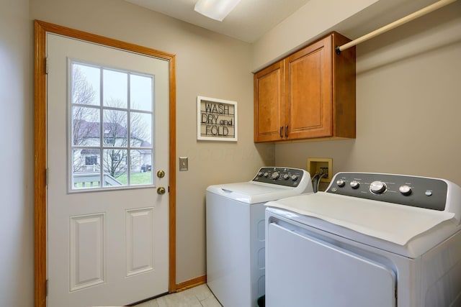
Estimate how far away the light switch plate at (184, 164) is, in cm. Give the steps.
Edge pixels: (183, 156), (183, 171)
Physical size ≈ 13.1 cm
Size in the image = 171 - 156 = 15 px
Focal length ≈ 210 px
Depth = focal length * physical size / size in the image = 210 * 13.1 / 15 = 183.4 cm
